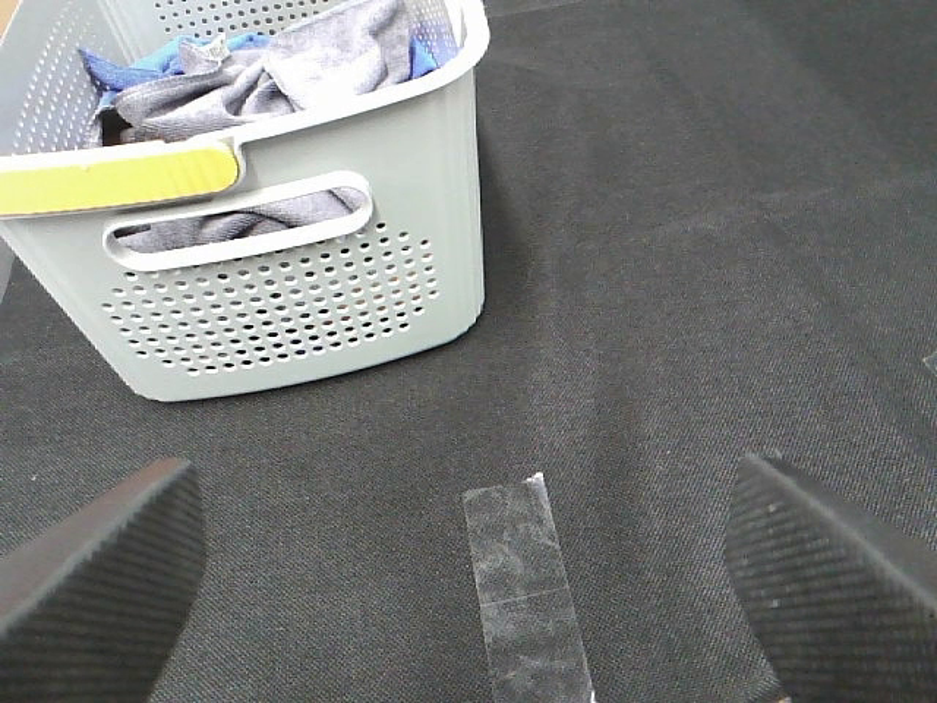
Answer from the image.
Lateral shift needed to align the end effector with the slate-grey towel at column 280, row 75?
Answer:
left by 117 mm
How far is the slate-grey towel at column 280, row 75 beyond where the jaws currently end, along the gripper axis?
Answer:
roughly 406 mm
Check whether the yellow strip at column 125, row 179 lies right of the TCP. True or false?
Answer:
false
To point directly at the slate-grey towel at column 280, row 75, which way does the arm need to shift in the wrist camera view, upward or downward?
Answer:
up
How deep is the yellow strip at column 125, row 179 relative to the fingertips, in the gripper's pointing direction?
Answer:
roughly 197 mm
